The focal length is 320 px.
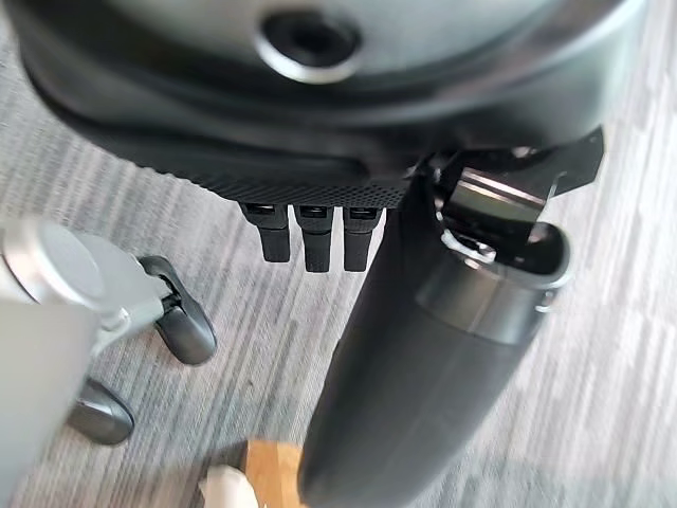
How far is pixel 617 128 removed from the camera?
0.78 meters

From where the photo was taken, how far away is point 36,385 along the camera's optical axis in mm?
196

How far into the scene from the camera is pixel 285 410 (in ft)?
1.96

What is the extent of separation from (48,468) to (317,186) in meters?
0.74

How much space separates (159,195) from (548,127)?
1.965 feet

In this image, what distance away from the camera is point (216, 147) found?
0.06 meters

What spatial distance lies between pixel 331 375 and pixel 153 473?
0.67m

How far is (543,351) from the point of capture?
76.2cm

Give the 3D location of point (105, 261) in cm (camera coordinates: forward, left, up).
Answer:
(29.5, 22.8, 0.4)

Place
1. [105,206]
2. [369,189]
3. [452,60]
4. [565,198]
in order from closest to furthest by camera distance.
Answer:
[452,60] < [369,189] < [105,206] < [565,198]

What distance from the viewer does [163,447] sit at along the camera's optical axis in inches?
21.78

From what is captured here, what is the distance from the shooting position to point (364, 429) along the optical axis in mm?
69

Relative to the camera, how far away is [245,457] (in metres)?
0.58

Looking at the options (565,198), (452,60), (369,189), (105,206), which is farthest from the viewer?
(565,198)

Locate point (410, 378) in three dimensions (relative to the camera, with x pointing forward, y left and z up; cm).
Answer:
(6.3, -1.1, -2.2)

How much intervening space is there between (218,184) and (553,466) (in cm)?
101.7

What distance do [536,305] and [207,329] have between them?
556 millimetres

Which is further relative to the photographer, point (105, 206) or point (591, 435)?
point (591, 435)

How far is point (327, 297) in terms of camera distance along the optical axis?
607mm

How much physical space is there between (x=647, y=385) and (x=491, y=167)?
113.2 cm

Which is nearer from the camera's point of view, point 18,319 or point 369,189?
point 369,189

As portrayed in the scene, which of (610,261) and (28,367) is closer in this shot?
(28,367)

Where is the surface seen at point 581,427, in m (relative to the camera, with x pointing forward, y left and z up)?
(0.797, -0.569, -0.401)
